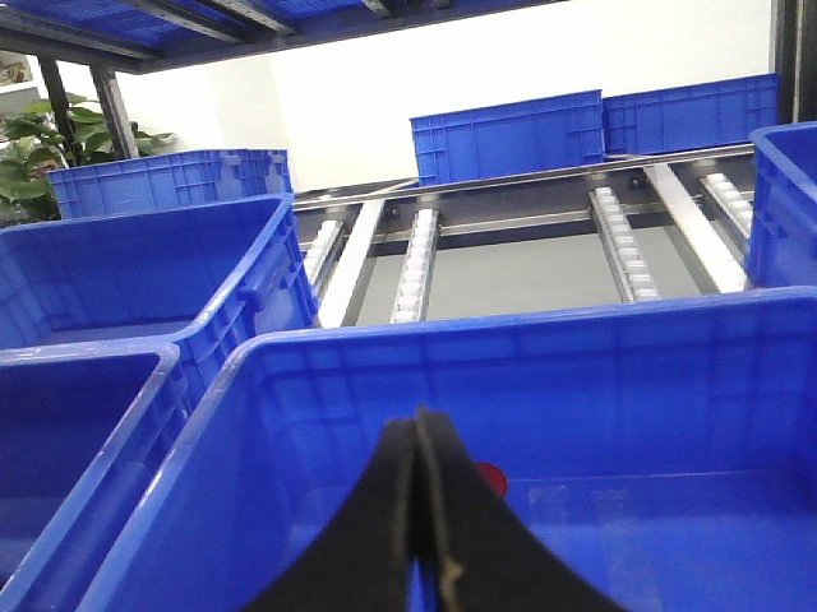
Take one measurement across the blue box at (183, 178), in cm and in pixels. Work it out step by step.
Physical span ~ 66.2 cm
Edge pixels: (57, 197), (286, 164)
Apparent span = sqrt((286 - 57)**2 + (197 - 164)**2) = 231 px
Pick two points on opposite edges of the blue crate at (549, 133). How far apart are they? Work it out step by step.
Physical span ~ 42.3 cm
Edge pixels: (417, 152), (601, 126)
Apparent span = sqrt((601 - 417)**2 + (152 - 126)**2) = 186 px
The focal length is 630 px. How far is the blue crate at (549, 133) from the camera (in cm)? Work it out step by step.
Distance = focal length * physical span / apparent span = 630 * 42.3 / 186 = 143.3 cm
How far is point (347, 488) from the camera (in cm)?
55.0
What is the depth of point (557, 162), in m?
1.454
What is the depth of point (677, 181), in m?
1.004
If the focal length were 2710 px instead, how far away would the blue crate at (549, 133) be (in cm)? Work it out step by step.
Distance = focal length * physical span / apparent span = 2710 * 42.3 / 186 = 616.3 cm
